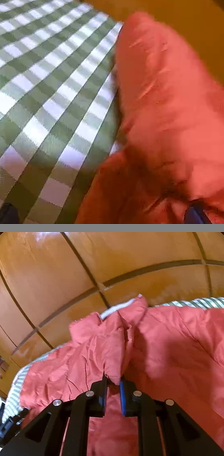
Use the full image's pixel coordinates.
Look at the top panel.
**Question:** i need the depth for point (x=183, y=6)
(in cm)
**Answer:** 38.0 centimetres, roughly.

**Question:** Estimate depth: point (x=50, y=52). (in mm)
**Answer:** 219 millimetres or so.

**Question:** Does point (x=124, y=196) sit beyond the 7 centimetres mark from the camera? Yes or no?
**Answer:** yes

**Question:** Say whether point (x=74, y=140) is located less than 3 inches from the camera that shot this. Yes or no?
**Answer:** no

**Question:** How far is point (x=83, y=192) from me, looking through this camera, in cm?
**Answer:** Estimated at 13.8 centimetres.

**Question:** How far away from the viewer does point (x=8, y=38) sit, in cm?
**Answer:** It's roughly 20.1 centimetres from the lens.

